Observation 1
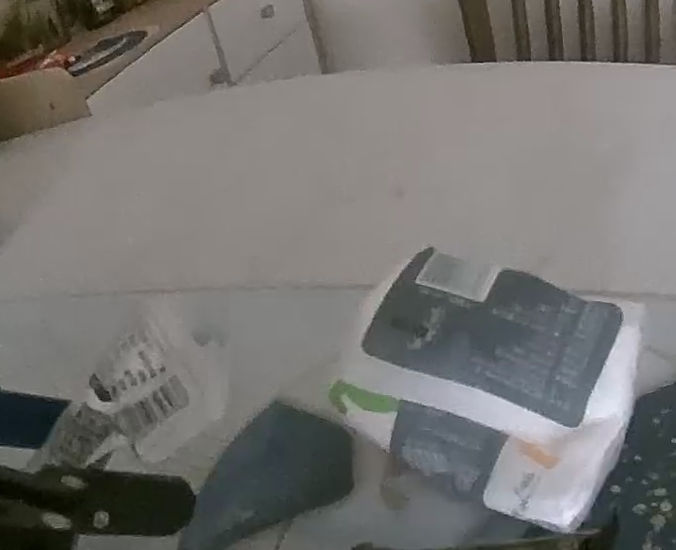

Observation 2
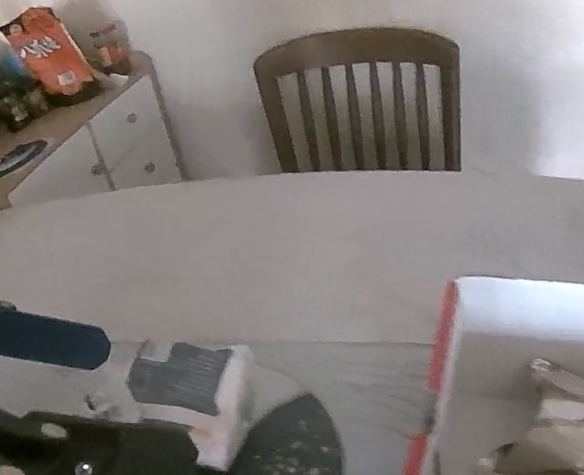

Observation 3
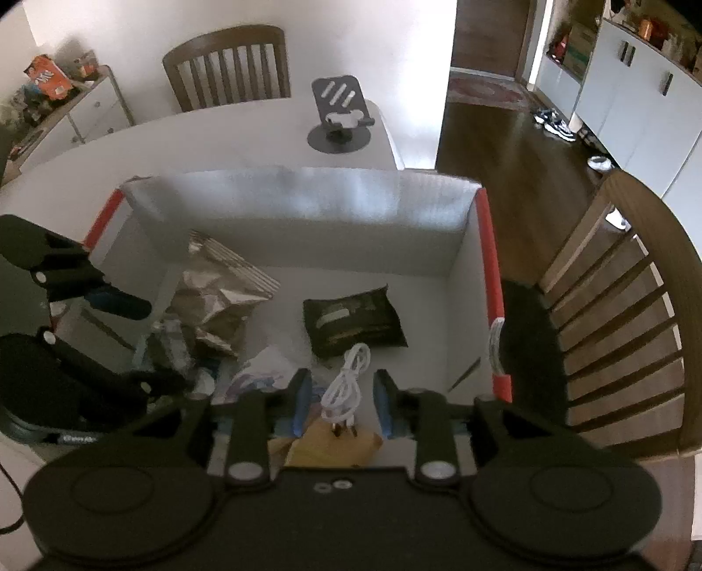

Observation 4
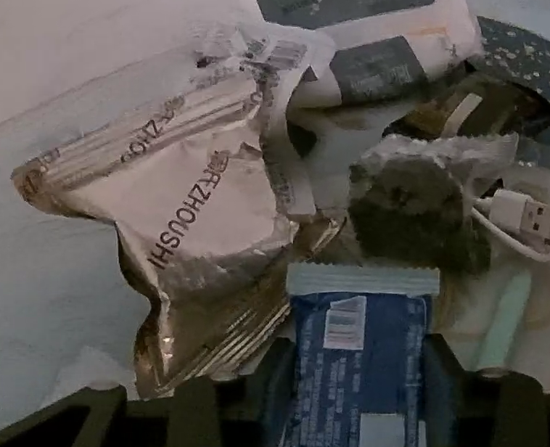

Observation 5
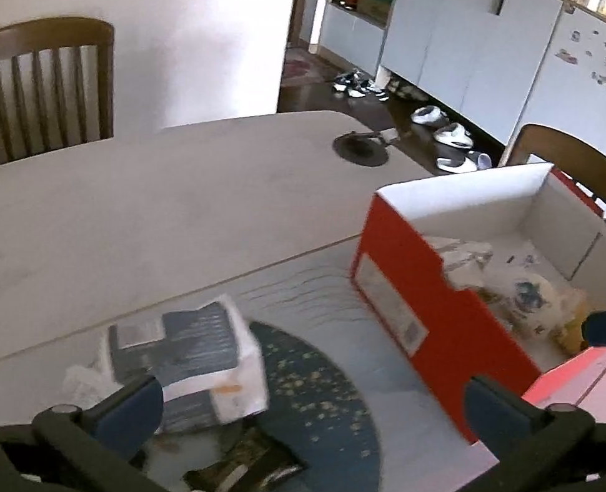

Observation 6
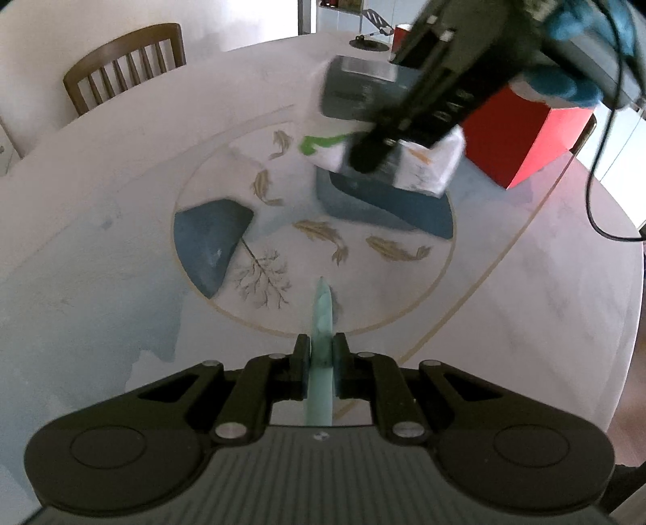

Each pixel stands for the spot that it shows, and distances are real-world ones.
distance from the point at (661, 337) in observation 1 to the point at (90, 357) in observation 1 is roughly 32.4 centimeters
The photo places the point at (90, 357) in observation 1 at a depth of 43.8 centimeters.
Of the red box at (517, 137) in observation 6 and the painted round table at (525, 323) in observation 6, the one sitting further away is the red box.
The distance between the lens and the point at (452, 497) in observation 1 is 28.1 centimeters.
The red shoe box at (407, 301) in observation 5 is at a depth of 39.0 centimeters.
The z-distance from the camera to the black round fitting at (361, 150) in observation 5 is 66.0 centimeters.
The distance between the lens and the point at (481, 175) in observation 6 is 28.5 centimeters.
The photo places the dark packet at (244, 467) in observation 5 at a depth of 28.2 centimeters.
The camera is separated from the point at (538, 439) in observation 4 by 7.2 centimeters.
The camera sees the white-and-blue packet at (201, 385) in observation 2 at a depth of 36.3 centimeters.
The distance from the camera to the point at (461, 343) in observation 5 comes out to 33.9 centimeters.
